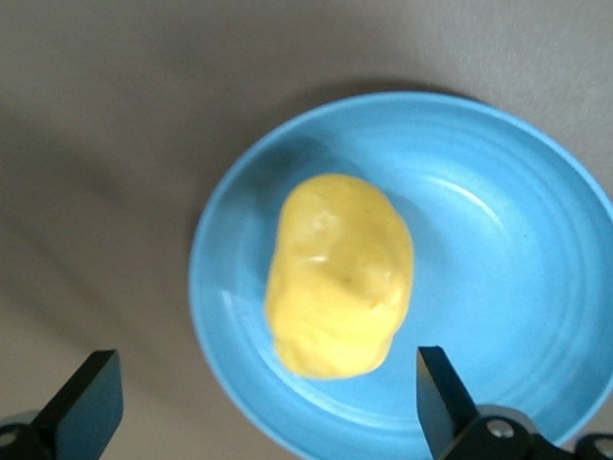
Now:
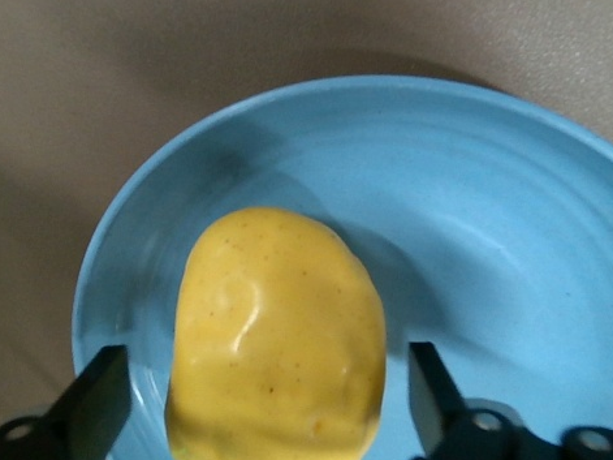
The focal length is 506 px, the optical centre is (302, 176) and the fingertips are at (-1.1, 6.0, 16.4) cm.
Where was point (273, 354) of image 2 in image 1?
[349, 259]
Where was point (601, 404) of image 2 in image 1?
[546, 309]
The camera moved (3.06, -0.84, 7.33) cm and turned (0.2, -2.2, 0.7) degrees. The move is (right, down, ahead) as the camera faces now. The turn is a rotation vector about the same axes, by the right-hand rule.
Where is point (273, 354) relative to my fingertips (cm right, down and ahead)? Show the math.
Same point in image 1: (349, 259)
Lens distortion: small
With the camera's turn undone = (349, 259) rotated by (-0.2, 2.2, -0.7) degrees = (370, 260)
Shift in x = 370 - 273 = 97 px
Pixels from centre = 370 - 302 = 68 px
Depth = (focal length × move right - pixels from centre × move ahead) / shift = (506 × 3.06 - 68 × 7.33) / 97 = (1548.36 - 498.44) / 97 = 1049.92 / 97 = 10.8 cm
Right of the camera = (x - centre x) × depth / focal length = (273 - 302) × 10.8 / 506 = -0.6 cm
Down from the camera = (y - centre y) × depth / focal length = (354 - 176) × 10.8 / 506 = 3.8 cm
Offset = (right, down, depth) - fingertips = (-0.6, 3.8, 10.8) - (-1.1, 6.0, 16.4) = (0.5, -2.2, -5.6) cm
Would the fingertips close on that exact spot? no
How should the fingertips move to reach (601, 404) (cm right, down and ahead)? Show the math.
Same point in image 1: (546, 309)
Lens distortion: small
With the camera's turn undone = (546, 309) rotated by (-0.2, 2.2, -0.7) degrees = (572, 310)
Shift in y = 310 - 404 = -94 px
Pixels from centre = 310 - 176 = 134 px
Depth = (focal length × move down - pixels from centre × move ahead) / shift = (506 × (-0.84) - 134 × 7.33) / (-94) = (-425.04 - 982.22) / (-94) = -1407.26 / (-94) = 15.0 cm
Right of the camera ≈ 9.0 cm
Down from the camera ≈ 6.9 cm
Offset = (right, down, depth) - fingertips = (9.0, 6.9, 15.0) - (-1.1, 6.0, 16.4) = (10.1, 0.9, -1.4) cm
Would the fingertips close on that exact spot? no
